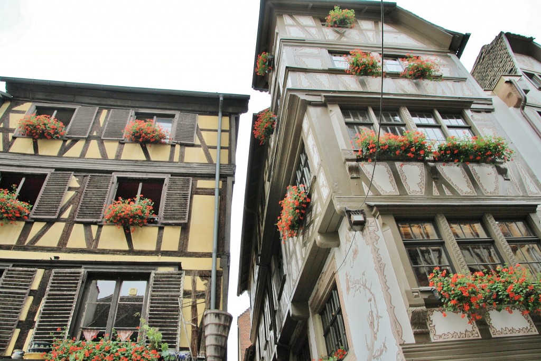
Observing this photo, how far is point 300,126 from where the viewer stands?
920 centimetres

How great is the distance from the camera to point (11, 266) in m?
8.47

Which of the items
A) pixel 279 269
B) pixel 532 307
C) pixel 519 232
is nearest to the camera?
pixel 532 307

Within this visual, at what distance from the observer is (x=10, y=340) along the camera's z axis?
7500 mm

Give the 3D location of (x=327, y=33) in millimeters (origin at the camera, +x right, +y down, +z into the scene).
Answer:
(1813, -4661, 11930)

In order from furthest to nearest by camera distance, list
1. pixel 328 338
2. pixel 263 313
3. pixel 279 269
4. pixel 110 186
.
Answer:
pixel 263 313, pixel 279 269, pixel 110 186, pixel 328 338

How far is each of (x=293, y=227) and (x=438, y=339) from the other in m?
4.09

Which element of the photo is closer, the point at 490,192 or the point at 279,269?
the point at 490,192

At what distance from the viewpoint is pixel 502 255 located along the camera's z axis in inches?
251

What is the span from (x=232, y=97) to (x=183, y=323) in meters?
7.42

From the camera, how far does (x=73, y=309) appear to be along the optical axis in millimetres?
7879

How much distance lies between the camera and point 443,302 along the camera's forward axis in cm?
534

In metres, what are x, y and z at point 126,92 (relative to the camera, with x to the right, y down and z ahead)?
(-4.80, -2.92, 12.57)

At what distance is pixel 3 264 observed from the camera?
850 cm

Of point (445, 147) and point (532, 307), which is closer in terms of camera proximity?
point (532, 307)

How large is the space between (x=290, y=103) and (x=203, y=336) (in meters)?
5.59

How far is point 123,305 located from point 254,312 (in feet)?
35.7

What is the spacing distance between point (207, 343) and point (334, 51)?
28.2 feet

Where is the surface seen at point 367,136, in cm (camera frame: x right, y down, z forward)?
(190, -86, 734)

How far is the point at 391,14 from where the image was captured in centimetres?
1275

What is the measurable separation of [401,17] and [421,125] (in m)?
5.79

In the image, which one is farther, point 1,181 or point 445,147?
point 1,181

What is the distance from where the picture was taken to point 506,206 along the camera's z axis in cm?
693
